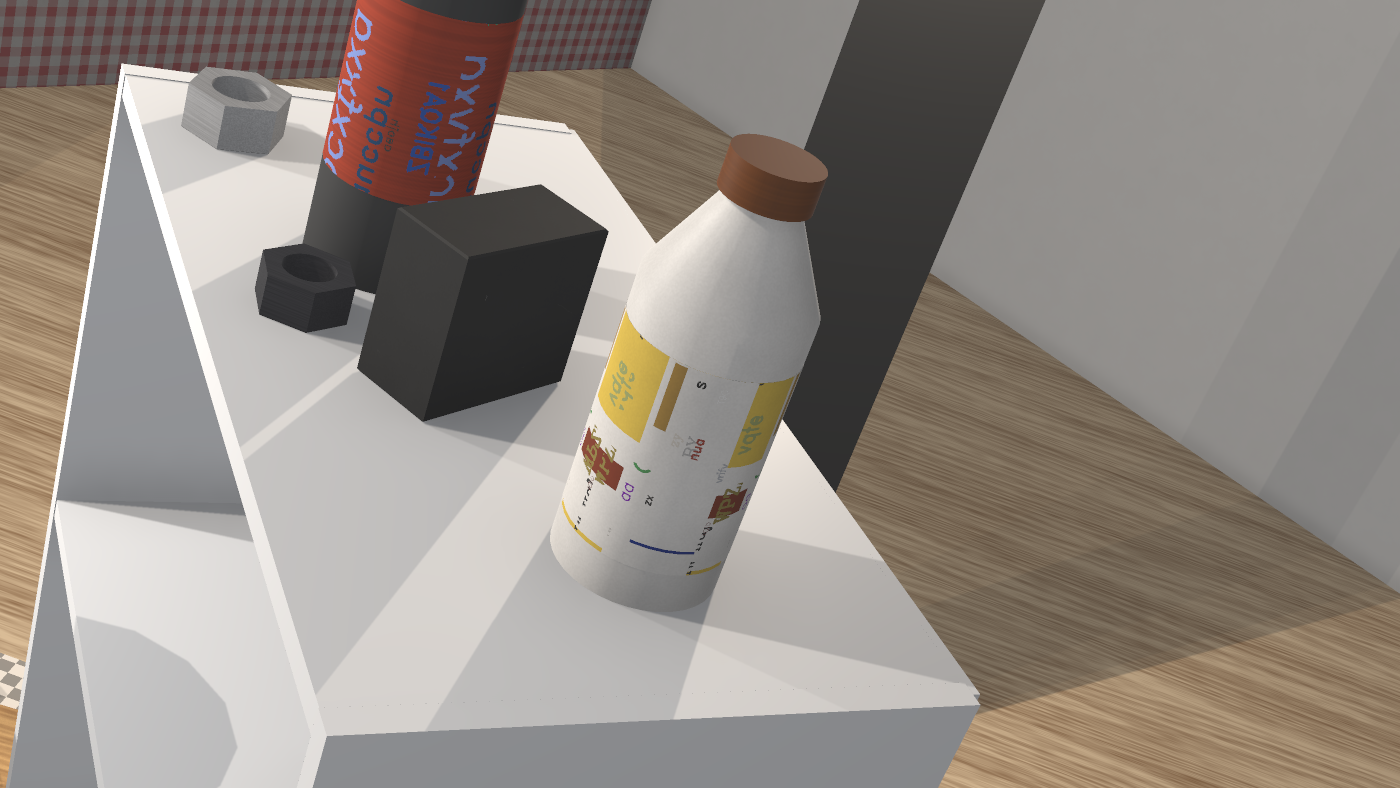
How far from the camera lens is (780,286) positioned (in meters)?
0.502

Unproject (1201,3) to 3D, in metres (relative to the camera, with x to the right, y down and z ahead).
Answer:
(1.021, -0.795, 3.519)

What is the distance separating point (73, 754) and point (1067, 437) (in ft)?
9.244

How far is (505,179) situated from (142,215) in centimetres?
17.1

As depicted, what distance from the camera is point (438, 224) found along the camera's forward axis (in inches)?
22.93

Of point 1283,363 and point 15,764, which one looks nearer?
point 15,764

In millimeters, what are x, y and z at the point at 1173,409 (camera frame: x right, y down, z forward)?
(1015, 33, 3706)

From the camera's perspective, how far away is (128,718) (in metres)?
0.764

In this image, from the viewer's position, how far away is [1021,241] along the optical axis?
153.49 inches

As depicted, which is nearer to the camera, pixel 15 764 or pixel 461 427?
pixel 461 427

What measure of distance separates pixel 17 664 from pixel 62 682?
19.5 cm

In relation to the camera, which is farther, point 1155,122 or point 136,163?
point 1155,122

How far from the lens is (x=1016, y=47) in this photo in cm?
180.8

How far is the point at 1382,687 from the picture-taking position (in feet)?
10.157

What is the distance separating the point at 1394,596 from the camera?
3.413m

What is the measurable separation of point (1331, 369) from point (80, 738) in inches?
116.94

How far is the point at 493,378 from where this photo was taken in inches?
24.31
